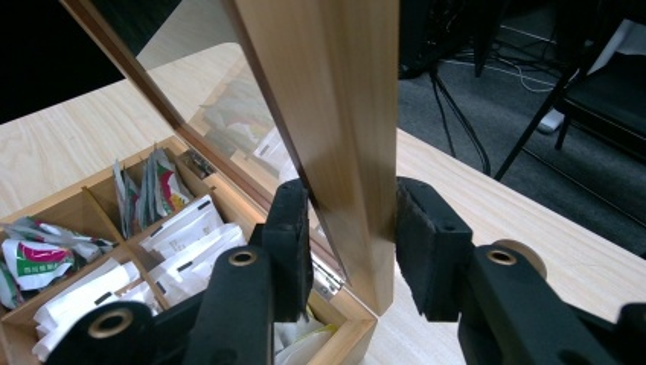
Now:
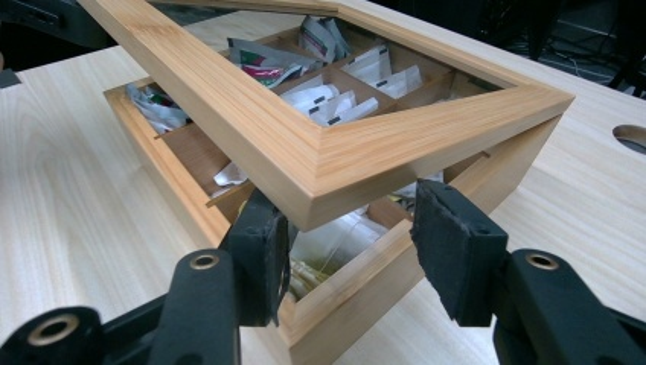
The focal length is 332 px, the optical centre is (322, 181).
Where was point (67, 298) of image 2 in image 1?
out of view
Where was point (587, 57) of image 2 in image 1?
[531, 63]
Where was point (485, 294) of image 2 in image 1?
on the gripper
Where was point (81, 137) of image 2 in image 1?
out of view
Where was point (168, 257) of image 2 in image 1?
out of view
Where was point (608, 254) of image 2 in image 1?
out of view
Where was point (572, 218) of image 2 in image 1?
out of view
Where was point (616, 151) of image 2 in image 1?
hidden
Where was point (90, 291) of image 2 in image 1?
out of view
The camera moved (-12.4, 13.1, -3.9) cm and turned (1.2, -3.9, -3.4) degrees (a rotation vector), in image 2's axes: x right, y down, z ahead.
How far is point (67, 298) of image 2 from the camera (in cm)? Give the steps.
Same point in image 1: out of view, so can't triangulate
Estimated depth ~ 20.7 cm
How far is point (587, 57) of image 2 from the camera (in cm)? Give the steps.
Same point in image 1: (531, 63)
Lens distortion: small
Corrected for the turn = (531, 63) rotated by (-1.2, 3.9, 3.4) degrees = (569, 79)
Parallax in y = 79 - 57 = 22 px
Pixels from centre = 79 - 181 = -102 px
Depth = (focal length * move down - pixels from centre * move ahead) / parallax = (332 * 13.1 - (-102) * (-3.9)) / 22 = (4349.2 - 397.8) / 22 = 3951.4 / 22 = 179.6 cm
